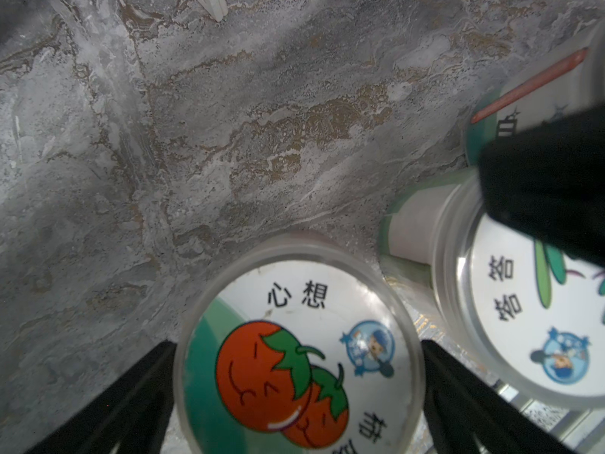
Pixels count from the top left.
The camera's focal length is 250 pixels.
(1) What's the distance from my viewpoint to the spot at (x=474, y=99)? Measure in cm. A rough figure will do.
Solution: About 17 cm.
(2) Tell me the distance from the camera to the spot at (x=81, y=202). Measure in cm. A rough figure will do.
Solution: About 17 cm.
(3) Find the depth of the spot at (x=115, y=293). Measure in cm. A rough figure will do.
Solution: About 17 cm.
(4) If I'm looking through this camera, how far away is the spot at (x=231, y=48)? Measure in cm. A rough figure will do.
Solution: About 17 cm.
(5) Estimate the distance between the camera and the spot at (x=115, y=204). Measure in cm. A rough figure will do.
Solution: About 17 cm.
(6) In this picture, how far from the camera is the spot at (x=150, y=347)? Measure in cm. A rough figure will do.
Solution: About 17 cm.
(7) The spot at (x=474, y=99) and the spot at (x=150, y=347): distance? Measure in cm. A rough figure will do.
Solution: About 27 cm.
